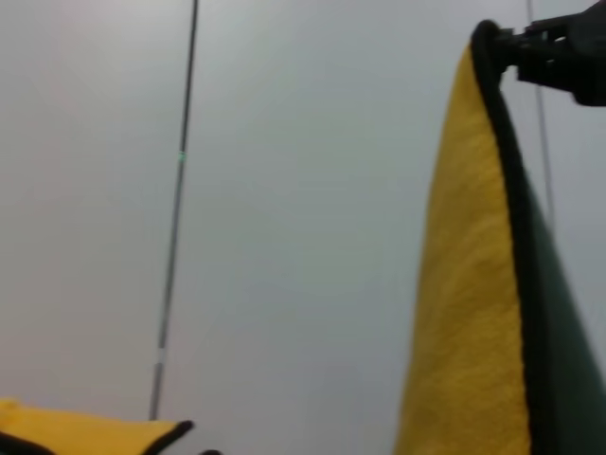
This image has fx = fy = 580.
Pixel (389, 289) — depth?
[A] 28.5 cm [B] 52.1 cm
[B]
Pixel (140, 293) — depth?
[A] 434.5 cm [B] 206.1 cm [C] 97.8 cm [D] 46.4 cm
[D]
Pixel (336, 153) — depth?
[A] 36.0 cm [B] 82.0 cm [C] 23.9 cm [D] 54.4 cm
[D]
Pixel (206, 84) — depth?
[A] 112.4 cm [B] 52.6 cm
[B]
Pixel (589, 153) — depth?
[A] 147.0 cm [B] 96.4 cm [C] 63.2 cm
[C]
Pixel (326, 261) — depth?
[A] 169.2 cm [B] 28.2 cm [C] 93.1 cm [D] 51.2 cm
[D]
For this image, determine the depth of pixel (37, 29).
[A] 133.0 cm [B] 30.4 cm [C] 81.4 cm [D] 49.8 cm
[D]
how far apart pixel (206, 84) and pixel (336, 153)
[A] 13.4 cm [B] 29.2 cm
[A]
